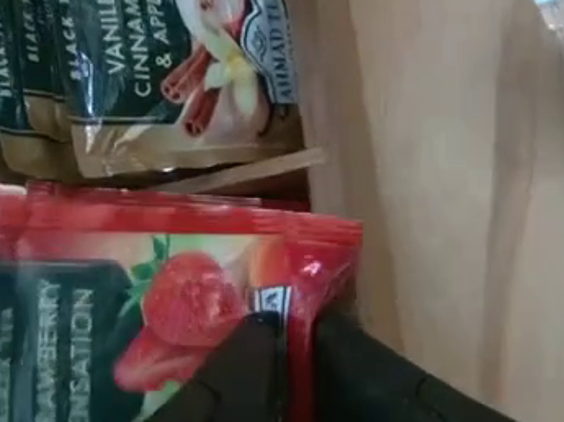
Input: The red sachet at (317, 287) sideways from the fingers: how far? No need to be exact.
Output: 6 millimetres to the right
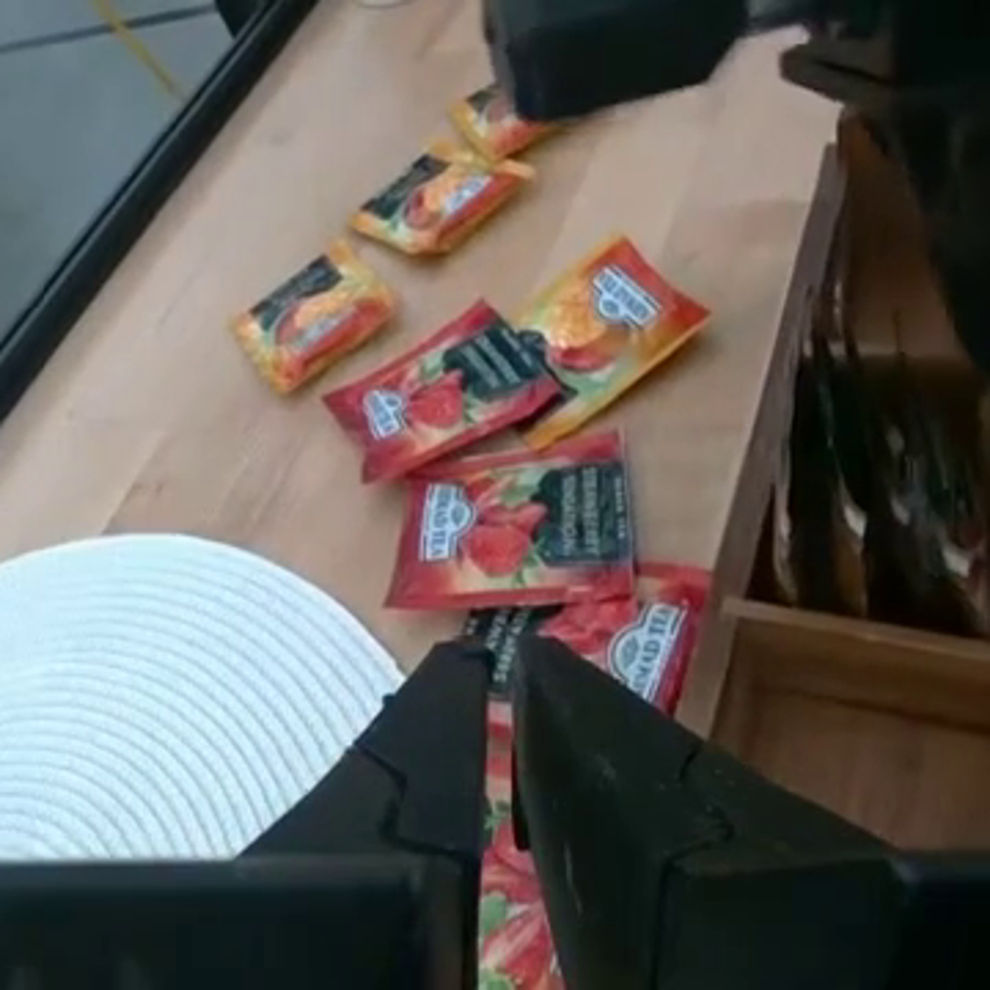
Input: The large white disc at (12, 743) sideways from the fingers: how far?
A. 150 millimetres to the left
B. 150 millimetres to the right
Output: A
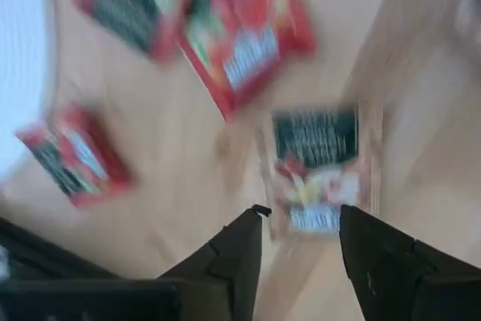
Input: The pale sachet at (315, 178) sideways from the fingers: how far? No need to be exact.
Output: 14 millimetres to the right
